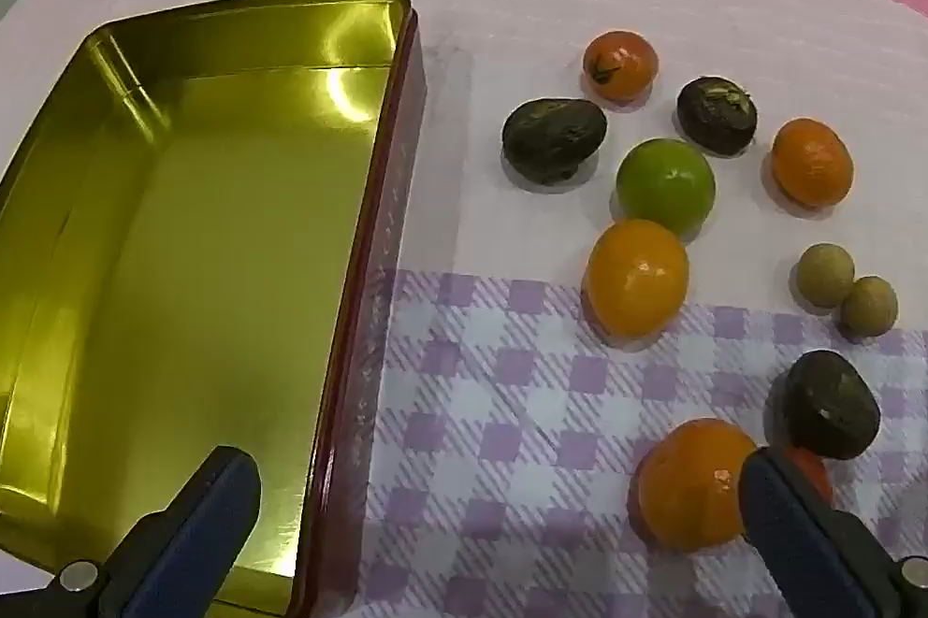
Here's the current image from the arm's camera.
How wide does the dark fruit located at <552, 132> measure (cm)?

About 3.8 cm

depth of the orange located at <812, 162>
(Unit: cm)

About 20.4 cm

